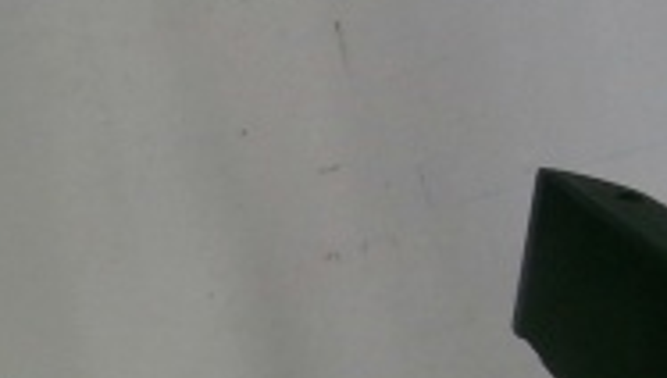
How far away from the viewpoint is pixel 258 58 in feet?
0.79

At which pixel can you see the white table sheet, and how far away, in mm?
(219,105), 240 mm

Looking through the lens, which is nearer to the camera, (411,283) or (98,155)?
(98,155)

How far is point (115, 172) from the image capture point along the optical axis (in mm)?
235

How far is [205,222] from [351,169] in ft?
0.16

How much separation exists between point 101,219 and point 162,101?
0.136ft

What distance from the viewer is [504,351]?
10.26 inches

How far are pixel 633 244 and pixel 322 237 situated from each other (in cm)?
16.1

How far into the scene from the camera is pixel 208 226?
0.24m

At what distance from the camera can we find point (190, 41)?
23.8cm

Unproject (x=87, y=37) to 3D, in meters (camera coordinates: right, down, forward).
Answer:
(-0.076, -0.047, 0.231)

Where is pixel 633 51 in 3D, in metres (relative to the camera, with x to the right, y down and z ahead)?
(0.091, -0.043, 0.264)

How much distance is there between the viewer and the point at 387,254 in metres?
0.25

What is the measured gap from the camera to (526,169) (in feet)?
0.85

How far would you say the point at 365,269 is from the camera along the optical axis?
0.25m

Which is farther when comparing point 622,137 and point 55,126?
point 622,137

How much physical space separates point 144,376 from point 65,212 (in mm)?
57

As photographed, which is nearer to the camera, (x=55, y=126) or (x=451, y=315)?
(x=55, y=126)
